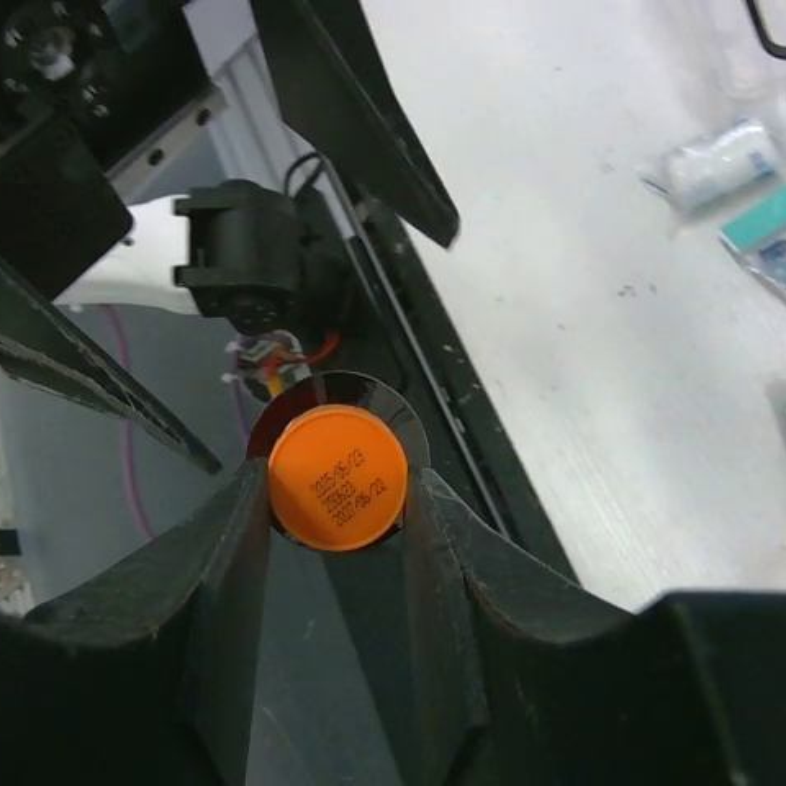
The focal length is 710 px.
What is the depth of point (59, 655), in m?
0.043
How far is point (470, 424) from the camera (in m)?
0.486
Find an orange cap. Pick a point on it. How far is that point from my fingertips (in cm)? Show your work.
Where the fingertips would meet: pixel (335, 479), depth ≈ 14.9 cm
Orange cap: pixel (338, 462), depth ≈ 14.0 cm
Forward = object depth - fingertip depth = 14.0 - 14.9 = -0.9 cm
Right of the fingertips ≈ 0.1 cm
Down from the fingertips ≈ -0.4 cm
Straight-line distance = sqrt(forward^2 + right^2 + down^2) = sqrt((-0.9)^2 + 0.1^2 + (-0.4)^2) = 1.0 cm
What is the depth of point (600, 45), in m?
0.469
